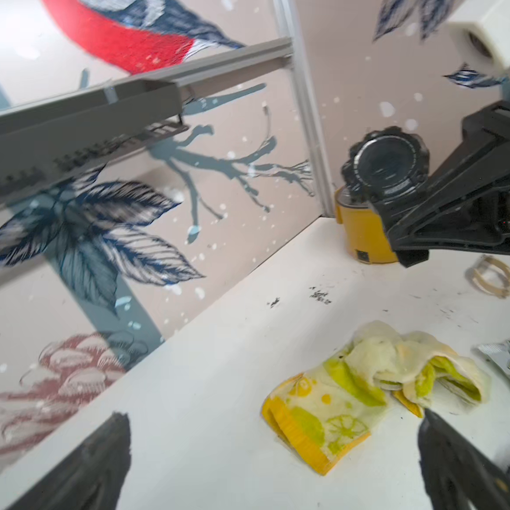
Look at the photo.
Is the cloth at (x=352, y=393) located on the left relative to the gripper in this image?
No.
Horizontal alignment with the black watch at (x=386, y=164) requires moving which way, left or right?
right
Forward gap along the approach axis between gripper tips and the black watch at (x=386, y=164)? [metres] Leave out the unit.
0.139
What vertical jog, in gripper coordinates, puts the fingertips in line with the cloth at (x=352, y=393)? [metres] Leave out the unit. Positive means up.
-0.217
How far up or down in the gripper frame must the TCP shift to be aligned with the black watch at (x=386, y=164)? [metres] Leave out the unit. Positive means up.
0.051
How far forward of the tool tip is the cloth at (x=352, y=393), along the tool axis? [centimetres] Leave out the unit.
19.2
